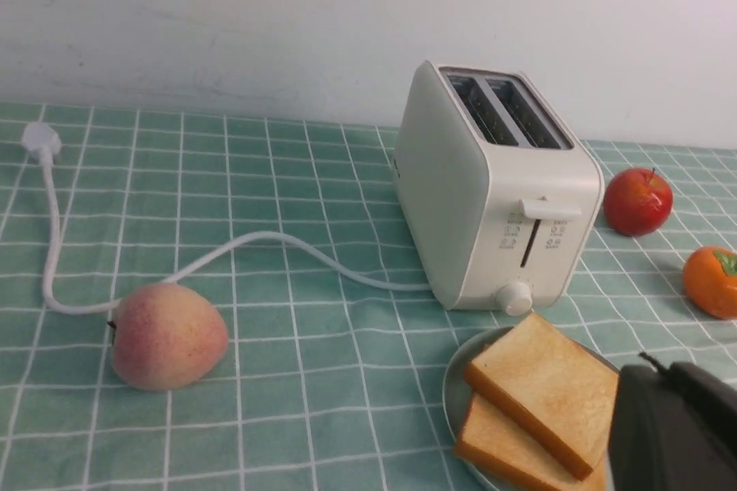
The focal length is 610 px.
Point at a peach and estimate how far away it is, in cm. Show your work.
Position in the image: (170, 338)
Edges: (112, 340), (227, 331)
Apparent span = sqrt((227 - 112)^2 + (340 - 331)^2) = 115 px
Actual span: about 7.9 cm
Distance from the camera = focal length * actual span / apparent span = 610 * 7.9 / 115 = 41.9 cm
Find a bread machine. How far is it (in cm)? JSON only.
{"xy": [498, 176], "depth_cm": 48.9}
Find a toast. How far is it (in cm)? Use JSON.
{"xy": [538, 376], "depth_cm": 47.6}
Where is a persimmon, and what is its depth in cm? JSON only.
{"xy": [725, 281], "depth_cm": 62.6}
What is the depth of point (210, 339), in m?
0.445
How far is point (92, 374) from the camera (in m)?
0.436
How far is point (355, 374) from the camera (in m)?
0.501
